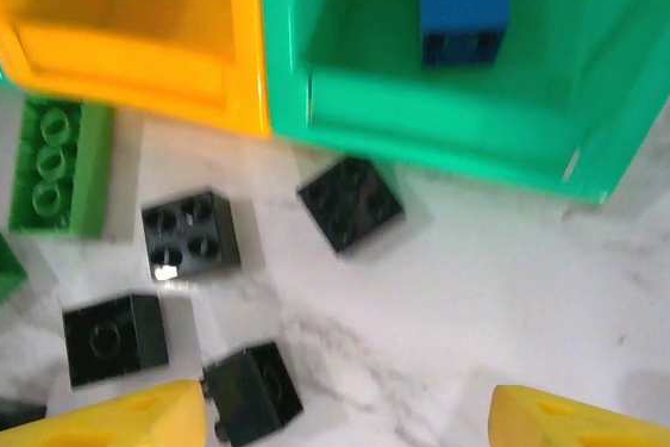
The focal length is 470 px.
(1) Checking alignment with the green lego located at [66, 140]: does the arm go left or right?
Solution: I'm going with left.
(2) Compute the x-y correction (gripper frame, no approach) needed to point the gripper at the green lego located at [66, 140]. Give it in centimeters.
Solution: Go 12.3 cm left and 2.2 cm up.
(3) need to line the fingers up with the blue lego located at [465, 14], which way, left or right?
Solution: Right for the blue lego located at [465, 14].
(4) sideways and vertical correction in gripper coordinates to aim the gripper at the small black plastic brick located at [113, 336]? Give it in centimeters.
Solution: Move 9.3 cm left and 4.4 cm down.
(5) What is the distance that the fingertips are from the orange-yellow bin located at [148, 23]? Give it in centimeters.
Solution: roughly 21.1 cm
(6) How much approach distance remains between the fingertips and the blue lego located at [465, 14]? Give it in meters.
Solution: I'd say 0.113 m.
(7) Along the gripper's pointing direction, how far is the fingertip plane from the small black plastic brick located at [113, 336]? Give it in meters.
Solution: Estimated 0.078 m.
